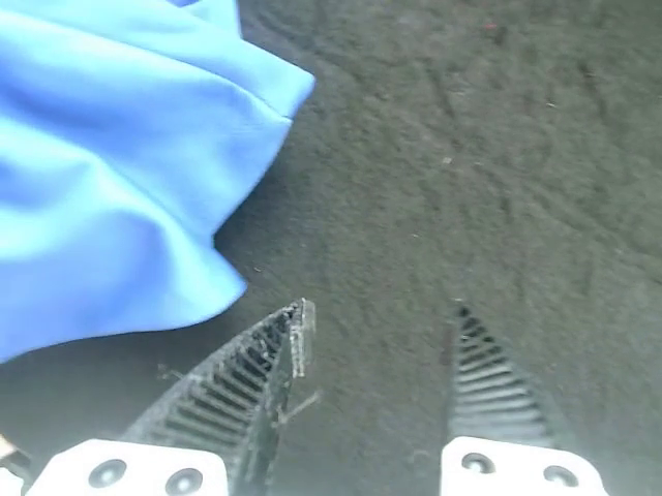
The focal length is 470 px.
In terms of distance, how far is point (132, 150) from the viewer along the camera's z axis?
18.3 cm

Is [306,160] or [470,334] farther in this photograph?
[306,160]

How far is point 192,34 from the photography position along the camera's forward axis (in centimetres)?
18.4

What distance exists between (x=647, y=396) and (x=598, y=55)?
0.466 feet

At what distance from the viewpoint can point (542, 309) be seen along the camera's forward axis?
0.20 m

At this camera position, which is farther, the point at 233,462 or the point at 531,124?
the point at 531,124

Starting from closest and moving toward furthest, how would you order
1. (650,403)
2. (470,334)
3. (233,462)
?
(233,462), (470,334), (650,403)

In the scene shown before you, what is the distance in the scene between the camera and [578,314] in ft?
0.64

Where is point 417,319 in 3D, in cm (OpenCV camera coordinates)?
(3.9, 3.4, 19.9)

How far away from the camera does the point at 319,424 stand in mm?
202

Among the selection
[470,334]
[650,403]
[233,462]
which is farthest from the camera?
[650,403]

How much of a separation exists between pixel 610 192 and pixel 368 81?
11.1 centimetres

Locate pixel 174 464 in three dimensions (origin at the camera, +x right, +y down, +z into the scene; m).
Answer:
(-0.024, 0.036, 0.075)

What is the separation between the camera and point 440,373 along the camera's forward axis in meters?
0.20

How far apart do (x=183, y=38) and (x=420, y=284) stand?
137 mm

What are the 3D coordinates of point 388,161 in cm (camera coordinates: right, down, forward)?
(2.7, -3.3, 20.2)

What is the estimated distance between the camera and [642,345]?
0.19 meters

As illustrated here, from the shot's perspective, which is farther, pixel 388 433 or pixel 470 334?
pixel 388 433

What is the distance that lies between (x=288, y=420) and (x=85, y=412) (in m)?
0.09

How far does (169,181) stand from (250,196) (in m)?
0.04

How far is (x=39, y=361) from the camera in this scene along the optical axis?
0.21m

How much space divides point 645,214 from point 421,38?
11.8cm

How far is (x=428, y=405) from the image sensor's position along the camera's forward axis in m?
0.20
